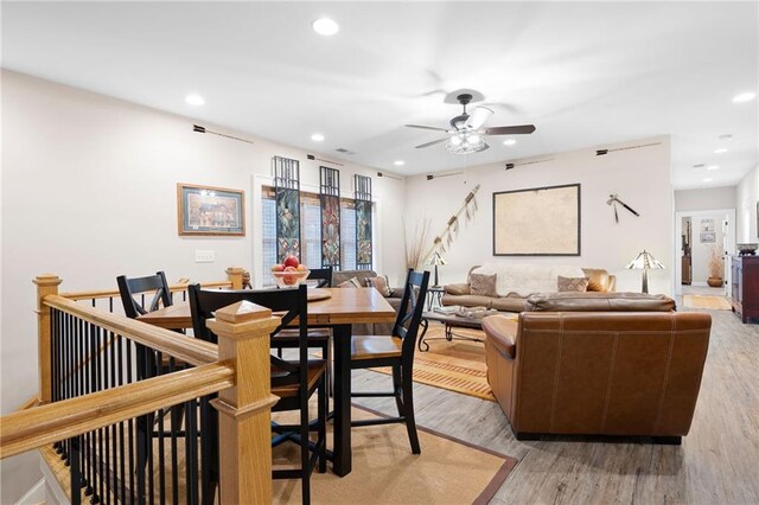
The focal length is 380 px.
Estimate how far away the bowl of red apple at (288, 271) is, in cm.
225.6
